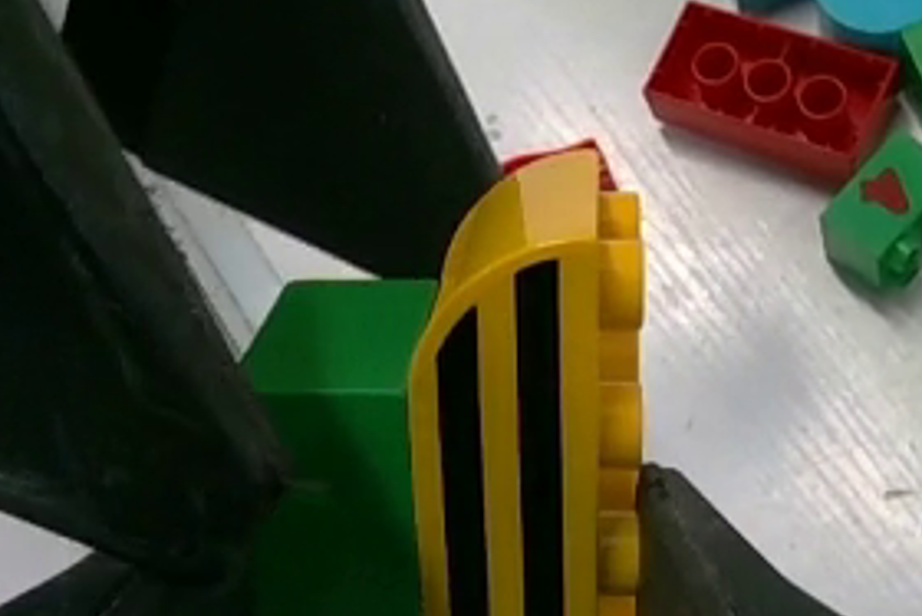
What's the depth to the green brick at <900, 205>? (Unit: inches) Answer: 12.8 inches.
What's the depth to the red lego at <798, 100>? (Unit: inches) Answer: 13.8 inches.
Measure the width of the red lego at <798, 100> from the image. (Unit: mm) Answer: 35 millimetres.
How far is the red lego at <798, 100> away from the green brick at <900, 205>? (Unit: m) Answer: 0.044 metres.
